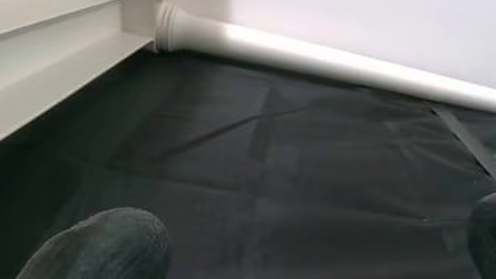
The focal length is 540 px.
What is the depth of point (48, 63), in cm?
37.5
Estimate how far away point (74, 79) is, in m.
0.374
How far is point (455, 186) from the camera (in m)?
0.350
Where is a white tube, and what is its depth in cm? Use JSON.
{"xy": [182, 29], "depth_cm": 55.5}
